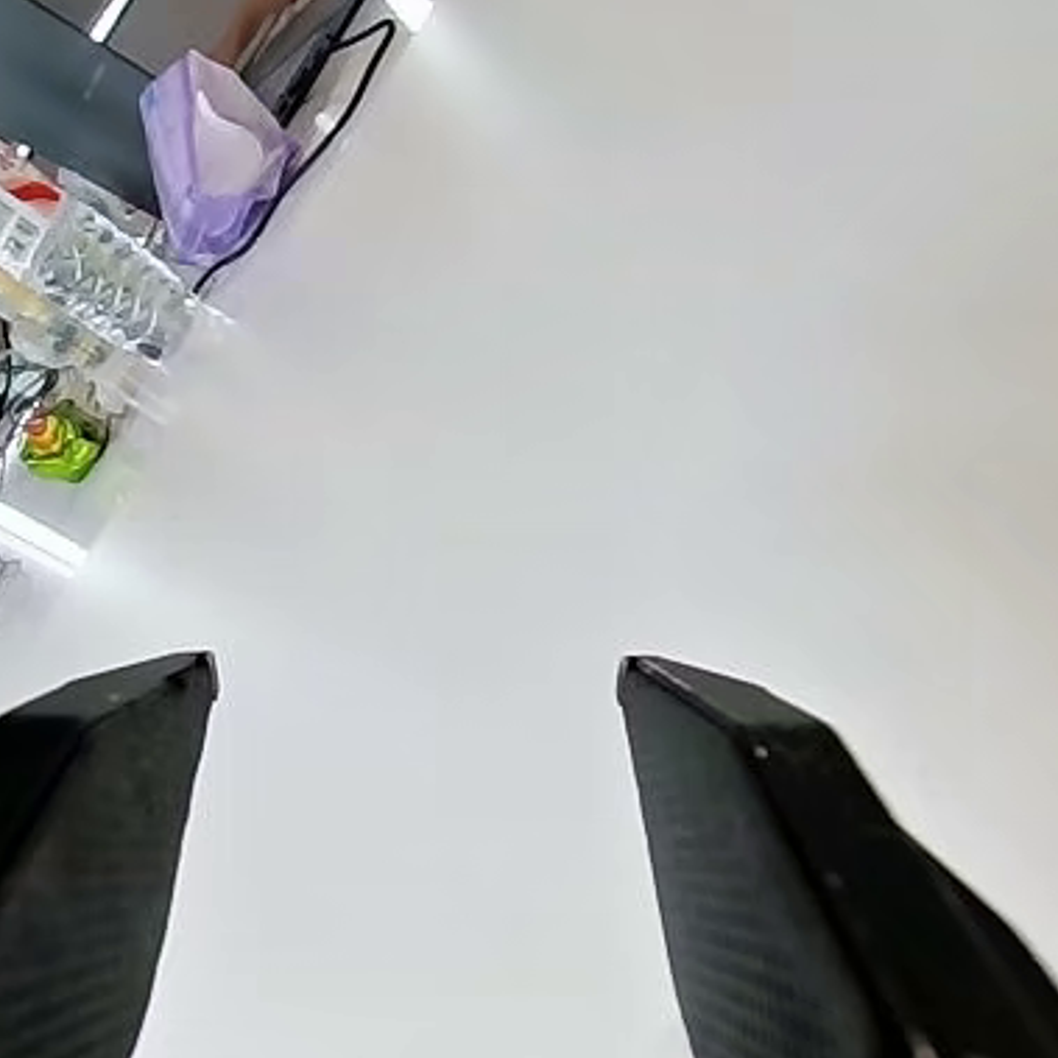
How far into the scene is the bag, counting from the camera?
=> approx. 22.2 inches
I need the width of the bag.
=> approx. 4.7 inches
